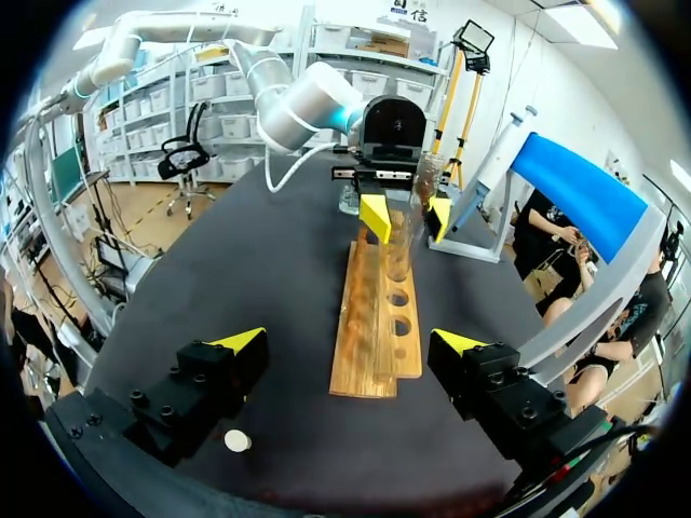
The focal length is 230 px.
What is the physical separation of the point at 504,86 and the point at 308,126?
8.489 ft

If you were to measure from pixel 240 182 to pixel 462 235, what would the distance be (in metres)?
0.57

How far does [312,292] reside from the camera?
303mm

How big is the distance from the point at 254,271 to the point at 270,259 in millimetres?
34

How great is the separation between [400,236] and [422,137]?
124 millimetres

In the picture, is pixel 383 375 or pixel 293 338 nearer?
pixel 383 375

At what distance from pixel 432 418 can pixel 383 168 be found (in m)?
0.28

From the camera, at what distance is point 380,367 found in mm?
150

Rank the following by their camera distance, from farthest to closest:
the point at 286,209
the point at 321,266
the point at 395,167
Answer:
the point at 286,209 > the point at 321,266 > the point at 395,167

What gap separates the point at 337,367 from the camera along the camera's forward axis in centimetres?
21.3

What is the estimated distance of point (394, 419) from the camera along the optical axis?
18.3cm

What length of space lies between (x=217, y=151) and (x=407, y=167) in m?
2.50

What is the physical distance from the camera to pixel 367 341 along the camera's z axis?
0.24 m

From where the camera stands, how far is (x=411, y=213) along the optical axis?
6.97 inches

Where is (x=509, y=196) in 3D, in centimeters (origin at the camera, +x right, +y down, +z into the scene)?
(28.2, -9.7, 32.4)

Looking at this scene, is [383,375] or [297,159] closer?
[383,375]

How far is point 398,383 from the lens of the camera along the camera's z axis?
0.22 m

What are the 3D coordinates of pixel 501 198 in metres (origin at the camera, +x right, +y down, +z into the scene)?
(1.860, -0.662, 2.294)

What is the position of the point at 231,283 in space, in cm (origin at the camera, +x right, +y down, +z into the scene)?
(-16.8, 4.4, 29.2)

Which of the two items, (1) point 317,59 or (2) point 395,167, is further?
(1) point 317,59

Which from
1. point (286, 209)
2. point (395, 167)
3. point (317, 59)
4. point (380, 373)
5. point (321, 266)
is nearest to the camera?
point (380, 373)

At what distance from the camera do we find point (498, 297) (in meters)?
0.33

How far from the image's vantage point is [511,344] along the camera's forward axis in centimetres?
25.8
